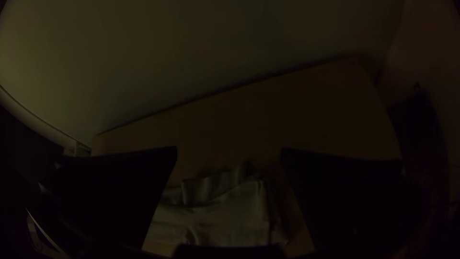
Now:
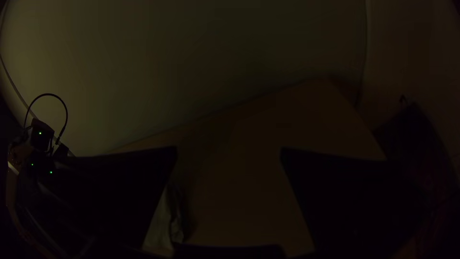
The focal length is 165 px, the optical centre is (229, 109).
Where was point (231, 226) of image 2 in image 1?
[244, 235]
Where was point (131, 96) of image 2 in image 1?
[118, 76]
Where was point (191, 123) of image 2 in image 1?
[194, 103]
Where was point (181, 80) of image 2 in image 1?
[179, 54]
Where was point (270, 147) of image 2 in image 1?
[292, 147]
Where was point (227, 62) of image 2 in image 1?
[241, 31]
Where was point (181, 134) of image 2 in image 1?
[183, 117]
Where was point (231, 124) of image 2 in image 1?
[243, 110]
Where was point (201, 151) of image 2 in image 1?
[208, 143]
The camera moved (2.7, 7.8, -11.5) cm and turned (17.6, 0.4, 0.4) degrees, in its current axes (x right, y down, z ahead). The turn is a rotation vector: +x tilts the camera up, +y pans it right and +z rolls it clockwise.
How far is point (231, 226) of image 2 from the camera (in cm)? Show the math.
Same point in image 1: (244, 235)
Lens distortion: too large to triangulate
Depth ≈ 29.0 cm
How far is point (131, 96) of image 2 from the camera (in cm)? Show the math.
Same point in image 1: (118, 76)
Lens distortion: too large to triangulate
Depth ≈ 51.8 cm
